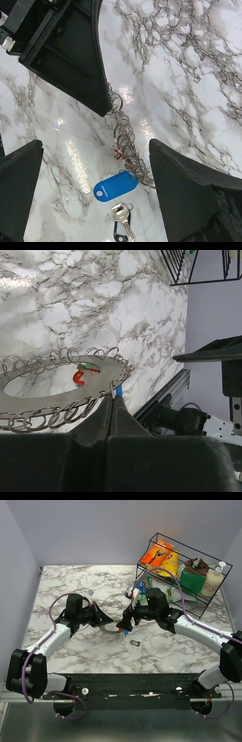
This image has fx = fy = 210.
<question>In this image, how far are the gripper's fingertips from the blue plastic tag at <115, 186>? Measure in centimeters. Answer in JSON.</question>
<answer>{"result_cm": 17.7}</answer>
